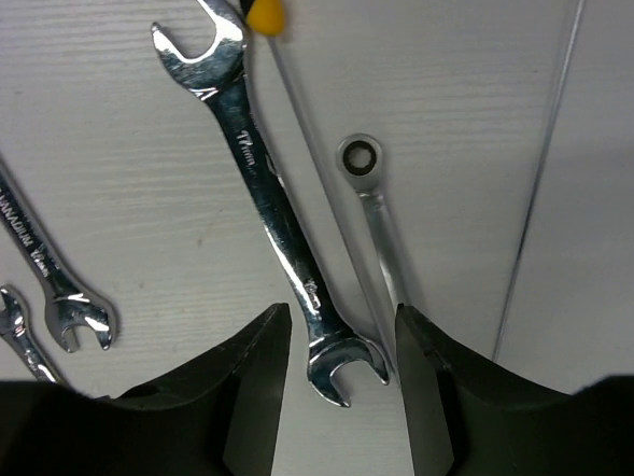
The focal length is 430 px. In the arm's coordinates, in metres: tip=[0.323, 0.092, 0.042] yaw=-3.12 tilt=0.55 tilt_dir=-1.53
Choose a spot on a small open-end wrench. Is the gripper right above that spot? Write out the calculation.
Small open-end wrench: pixel (19, 331)
Spot straight below the gripper: (343, 274)
Error right in the image ≈ -0.154 m
Error up in the image ≈ -0.028 m
Image right, in the arm's axes = (cos(yaw), sin(yaw)) = (cos(-3.12), sin(-3.12)) = (-1.000, -0.022)
Image up, in the arm's axes = (-sin(yaw), cos(yaw)) = (0.022, -1.000)
Move = error right × image right + error up × image up = -0.154 × (-1.000, -0.022) + (-0.028) × (0.022, -1.000) = (0.153, 0.031) m
New position = tip + move = (0.323, 0.092) + (0.153, 0.031) = (0.476, 0.123) m
Distance to move = √(0.153² + 0.031²) = 0.156 m
Lined up (within 0.02 m)? 0.156 ≥ 0.02, so no
